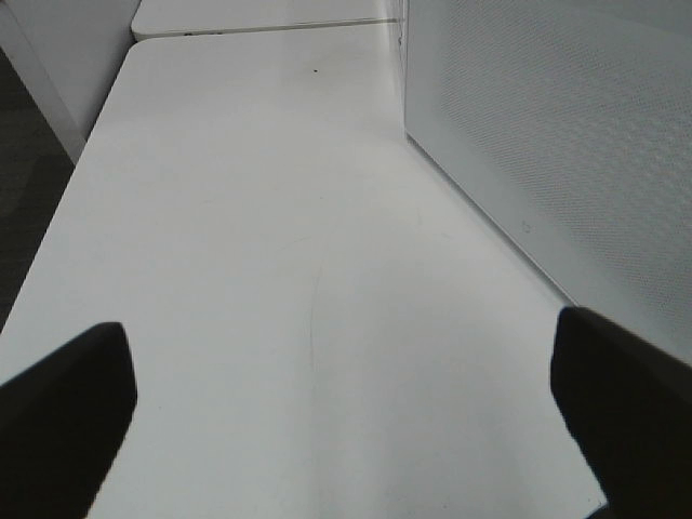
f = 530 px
| depth at the white perforated microwave panel seen at 562,142 | 34.4 centimetres |
| depth at the spot at 435,195 | 49.8 centimetres |
| shallower of the spot at 400,310 and the spot at 276,482 | The spot at 276,482 |
